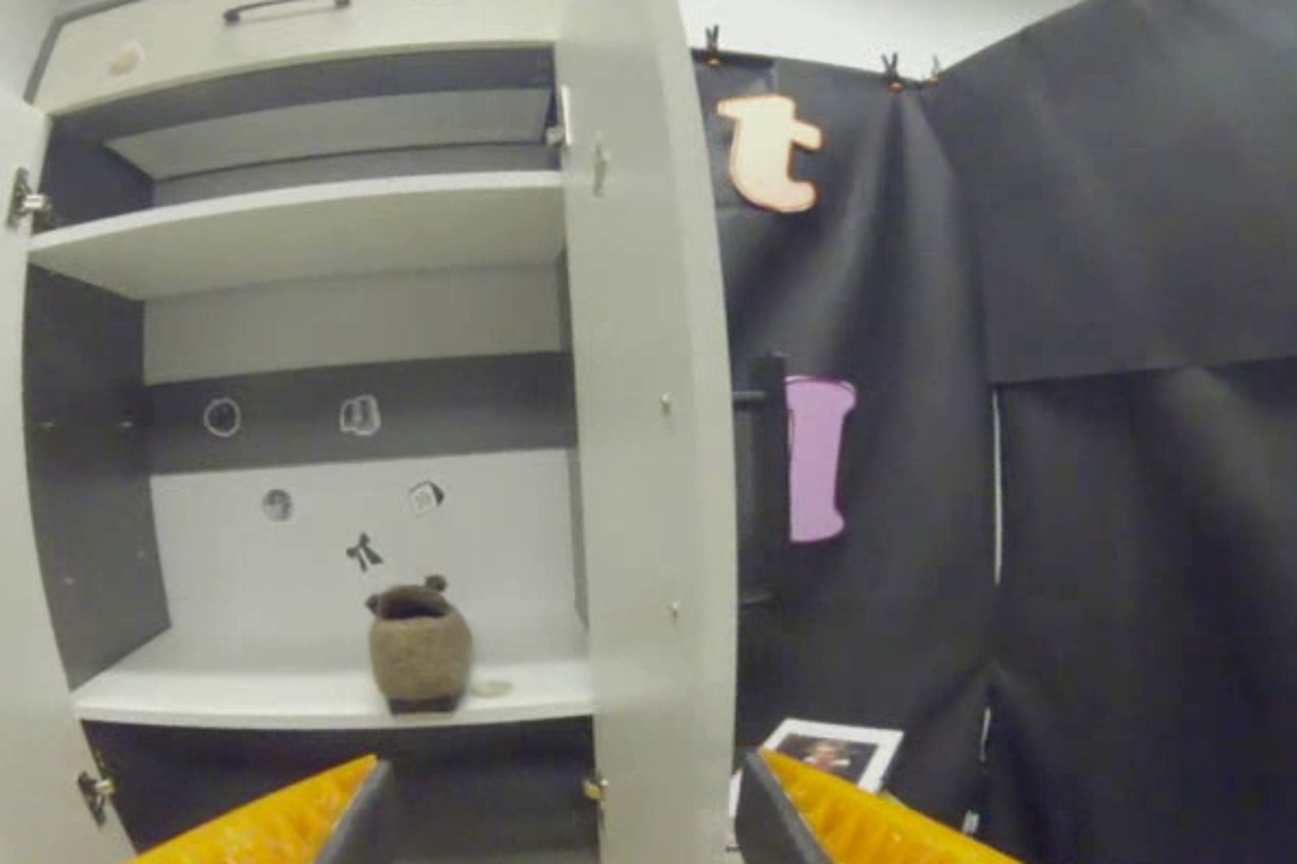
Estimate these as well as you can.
In normalised coordinates running from -1 at the right edge to +1 at the left edge, is the shelf slipper's horizontal coordinate positive or negative?
=> positive
Would the centre of the photo get closer to the shelf slipper if the shelf slipper were nudged slightly leftward?
=> no
